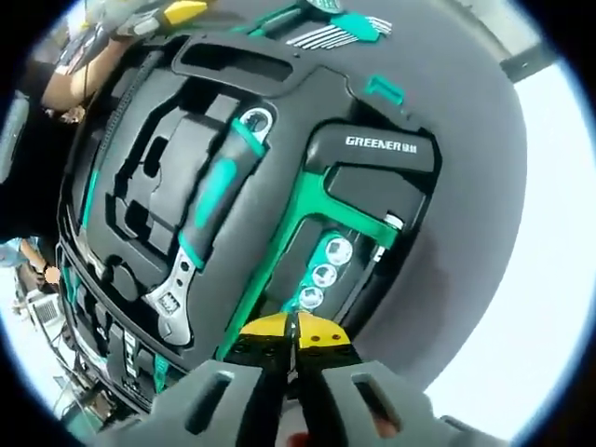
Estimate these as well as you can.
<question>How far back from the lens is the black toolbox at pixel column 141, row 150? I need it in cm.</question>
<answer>11.6 centimetres.</answer>
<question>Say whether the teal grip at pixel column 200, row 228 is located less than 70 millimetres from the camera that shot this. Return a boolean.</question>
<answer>False</answer>
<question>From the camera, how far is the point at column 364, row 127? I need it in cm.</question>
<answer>11.2 centimetres.</answer>
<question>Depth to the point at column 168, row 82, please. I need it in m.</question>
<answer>0.105 metres.</answer>
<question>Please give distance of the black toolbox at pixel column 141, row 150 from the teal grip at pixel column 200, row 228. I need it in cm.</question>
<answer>9.2 centimetres.</answer>
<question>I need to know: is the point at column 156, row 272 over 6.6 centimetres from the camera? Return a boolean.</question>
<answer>True</answer>
